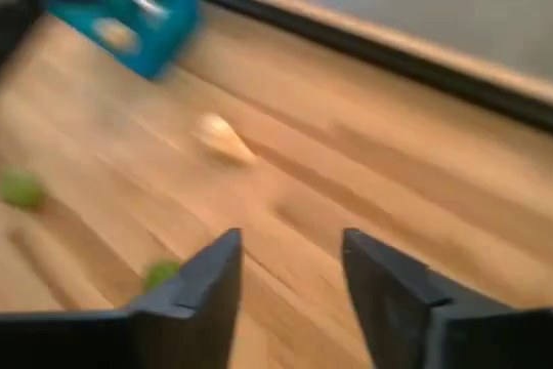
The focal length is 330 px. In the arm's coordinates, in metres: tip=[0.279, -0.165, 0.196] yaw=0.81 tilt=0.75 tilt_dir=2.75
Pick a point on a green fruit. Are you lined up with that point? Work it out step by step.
Green fruit: at (20, 188)
Where the gripper would land if lowered straight down: (353, 277)
Offset right in the picture ≈ -0.392 m
Offset up in the picture ≈ 0.110 m
Picture right, in the arm's axes = (cos(yaw), sin(yaw)) = (cos(0.81), sin(0.81)) = (0.689, 0.724)
Picture up, in the arm's axes = (-sin(yaw), cos(yaw)) = (-0.724, 0.689)
Move = offset right · picture right + offset up · picture up = -0.392 · (0.689, 0.724) + 0.110 · (-0.724, 0.689) = (-0.350, -0.208) m
New position = tip + move = (0.279, -0.165) + (-0.350, -0.208) = (-0.071, -0.373) m
Length of the move = √((-0.350)² + (-0.208)²) = 0.407 m
Lined up (within 0.02 m)? 0.407 ≥ 0.02, so no
